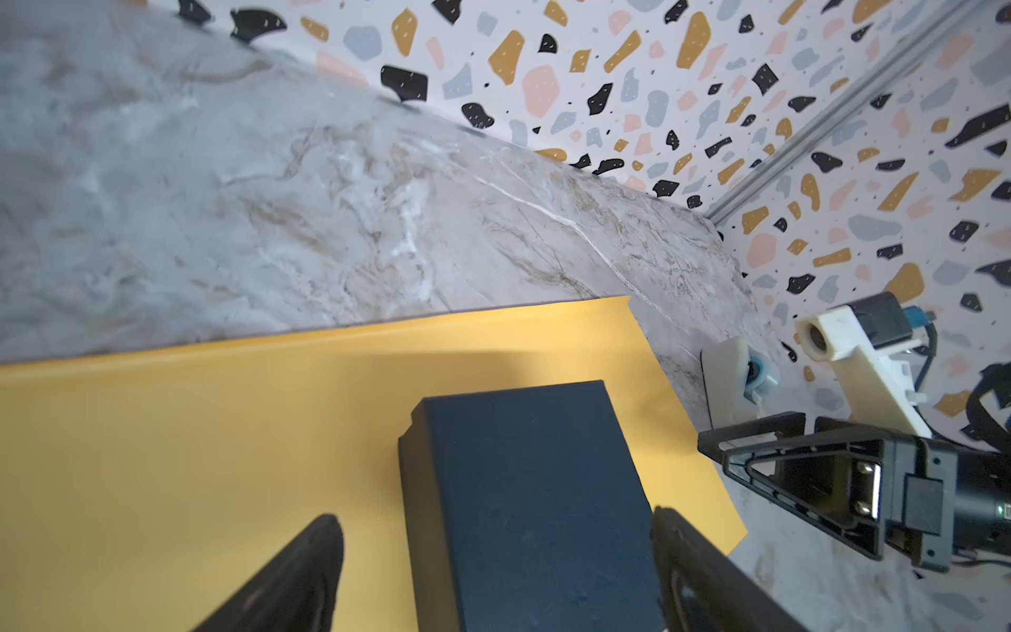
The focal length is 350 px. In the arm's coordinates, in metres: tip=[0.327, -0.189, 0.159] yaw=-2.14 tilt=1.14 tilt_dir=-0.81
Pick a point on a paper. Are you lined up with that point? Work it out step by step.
Paper: pixel (174, 457)
Going straight down, the gripper lands at: (382, 563)
Offset right in the image ~ -0.114 m
Offset up in the image ~ 0.040 m
Image right, in the arm's axes = (cos(yaw), sin(yaw)) = (cos(-2.14), sin(-2.14)) = (-0.539, -0.842)
Image up, in the arm's axes = (-sin(yaw), cos(yaw)) = (0.842, -0.539)
Move = offset right * image right + offset up * image up = -0.114 * (-0.539, -0.842) + 0.040 * (0.842, -0.539) = (0.095, 0.074) m
Target = tip + move = (0.327, -0.189) + (0.095, 0.074) = (0.422, -0.115) m
Length of the move = sqrt(0.095**2 + 0.074**2) = 0.120 m
Lined up (within 0.02 m)? 0.120 >= 0.02, so no
